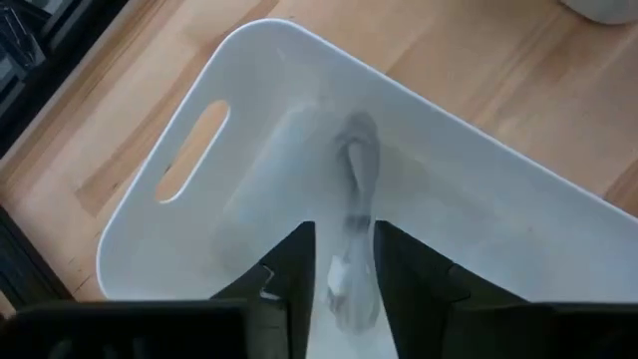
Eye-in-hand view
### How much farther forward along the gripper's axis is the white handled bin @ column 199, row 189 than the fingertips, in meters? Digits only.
0.068

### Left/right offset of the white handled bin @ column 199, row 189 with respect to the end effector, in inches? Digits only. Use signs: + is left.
3.0

